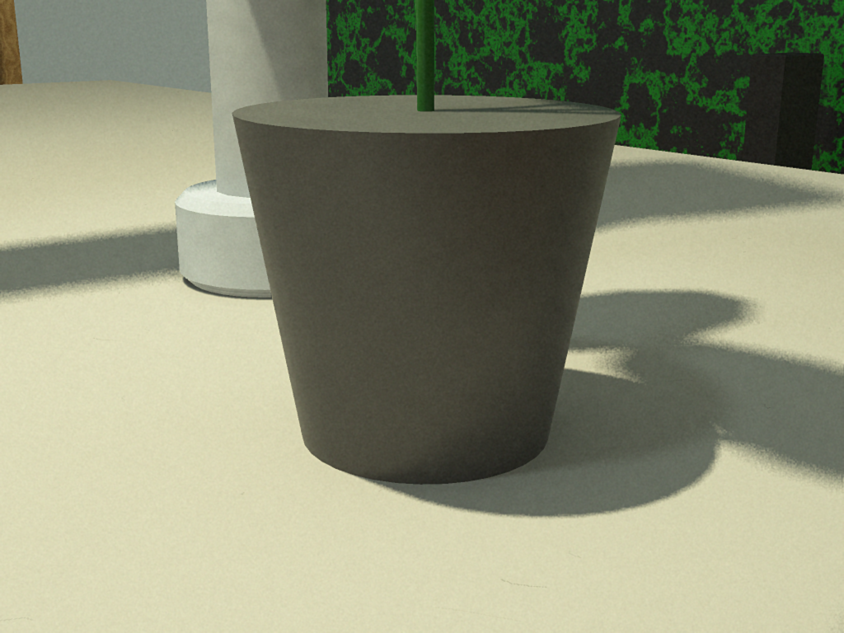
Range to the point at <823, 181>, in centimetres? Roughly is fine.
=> 64 cm
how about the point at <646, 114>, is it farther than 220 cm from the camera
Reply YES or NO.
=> YES
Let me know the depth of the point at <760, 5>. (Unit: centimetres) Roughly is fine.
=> 307 cm
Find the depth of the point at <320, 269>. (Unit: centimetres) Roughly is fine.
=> 22 cm
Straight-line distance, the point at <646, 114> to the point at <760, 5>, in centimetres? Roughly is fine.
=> 55 cm
